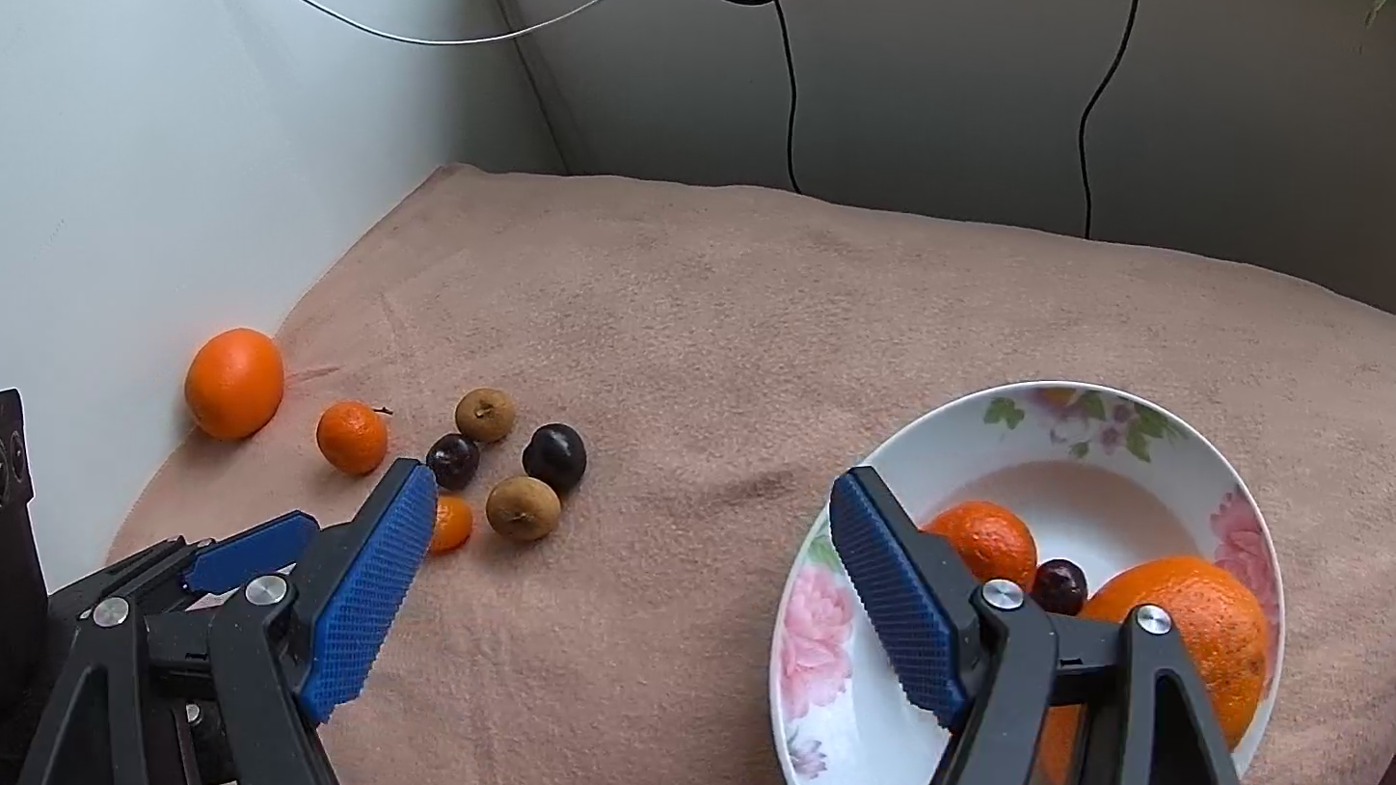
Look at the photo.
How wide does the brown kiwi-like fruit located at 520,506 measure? Something like 2.8 centimetres.
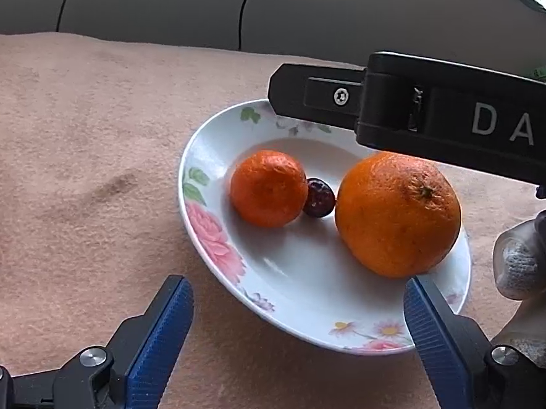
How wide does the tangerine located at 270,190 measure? Something like 4.1 centimetres.
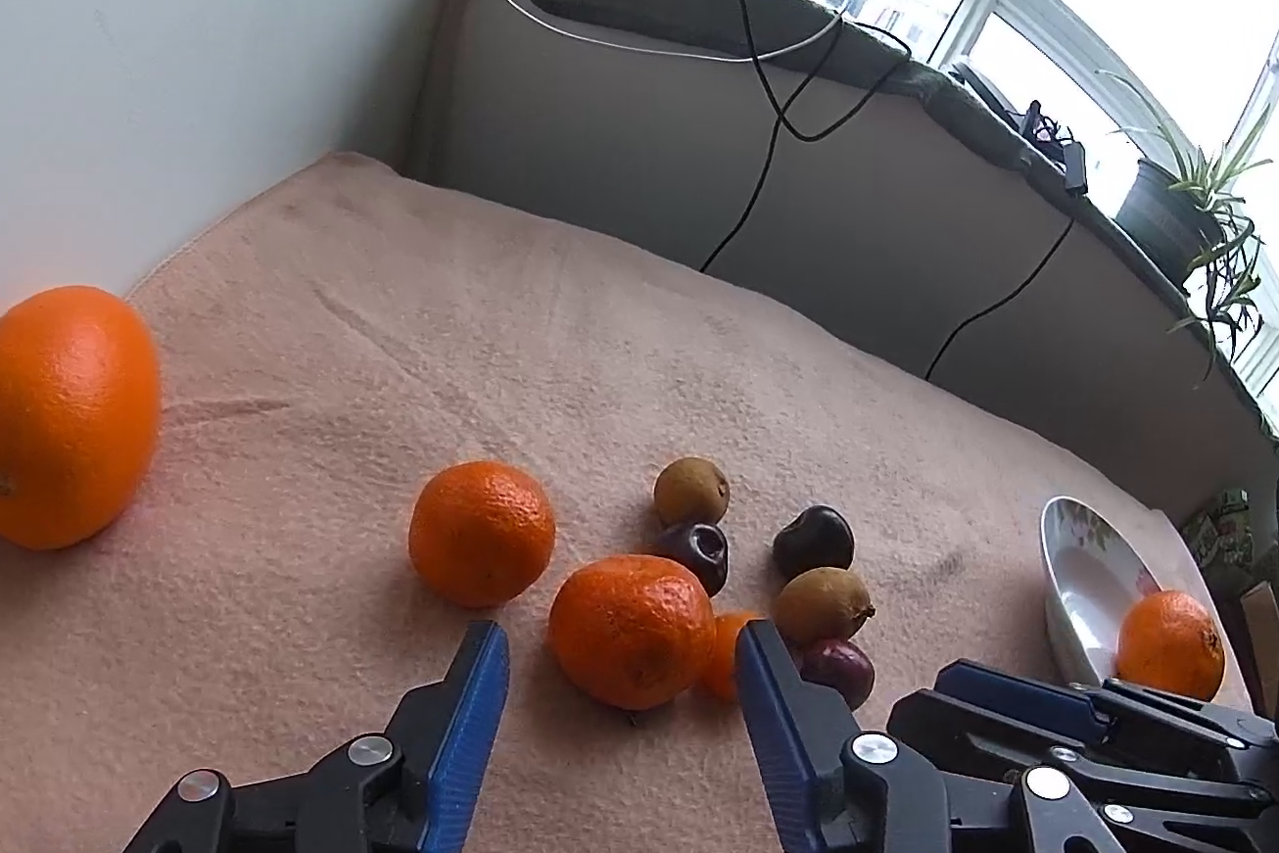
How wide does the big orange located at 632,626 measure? Something like 3.9 centimetres.
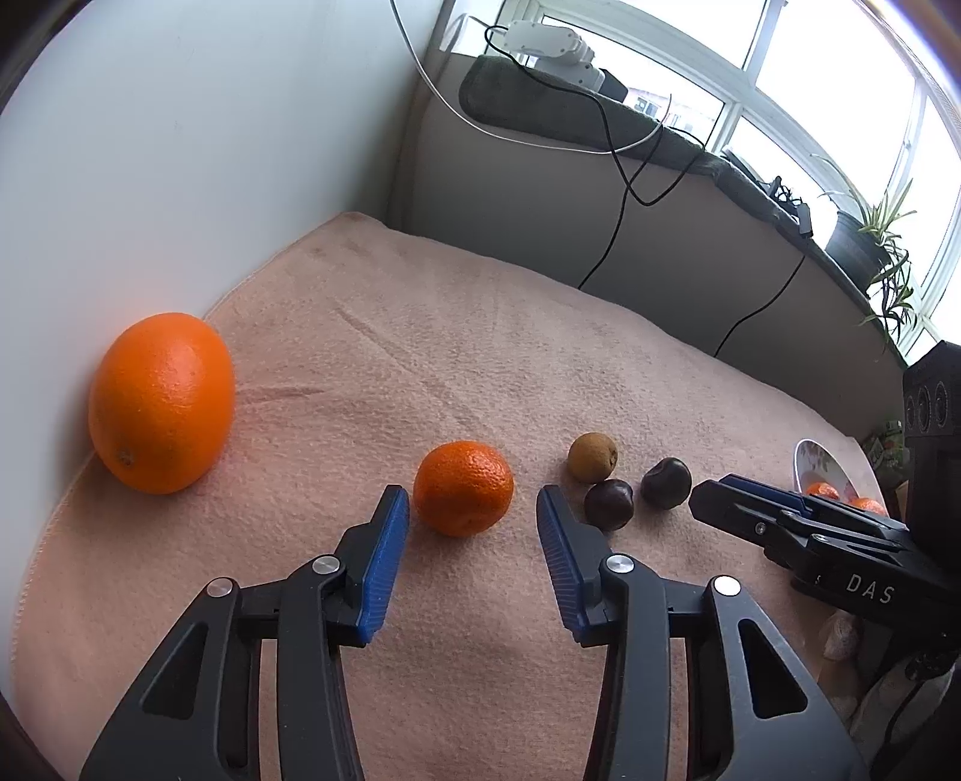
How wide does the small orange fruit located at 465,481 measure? Something like 3.5 centimetres.
